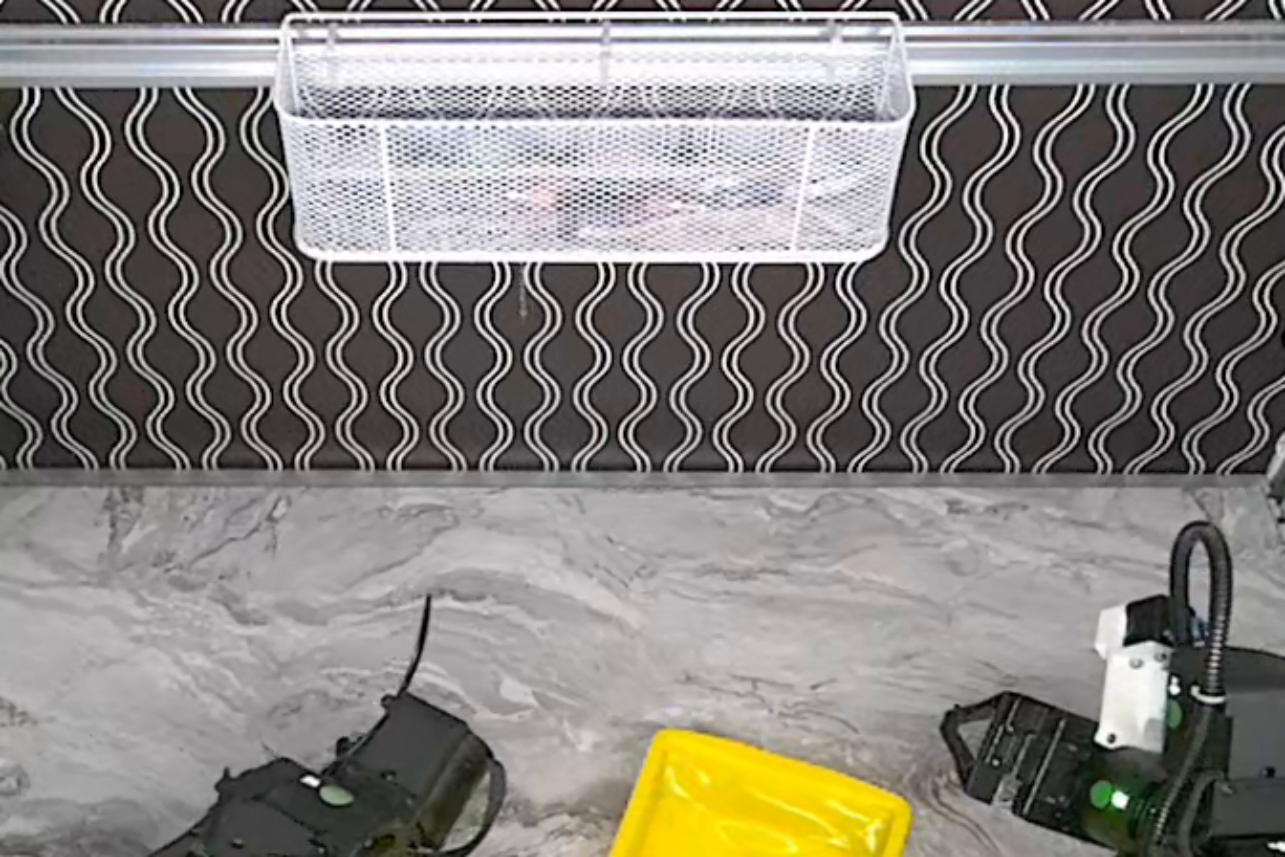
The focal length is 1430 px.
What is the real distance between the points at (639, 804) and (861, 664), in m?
0.264
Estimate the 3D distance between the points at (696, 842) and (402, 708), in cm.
33.9
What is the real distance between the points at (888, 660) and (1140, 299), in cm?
35.2
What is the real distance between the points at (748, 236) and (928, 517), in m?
0.381
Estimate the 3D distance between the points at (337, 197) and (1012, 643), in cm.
62.2
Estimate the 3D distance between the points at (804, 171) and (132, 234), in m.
0.521
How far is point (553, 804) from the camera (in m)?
1.030
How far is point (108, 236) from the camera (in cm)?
109.5
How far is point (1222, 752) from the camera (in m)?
0.695
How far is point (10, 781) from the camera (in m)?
1.045
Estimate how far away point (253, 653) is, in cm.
111.6
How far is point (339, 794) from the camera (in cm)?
66.5
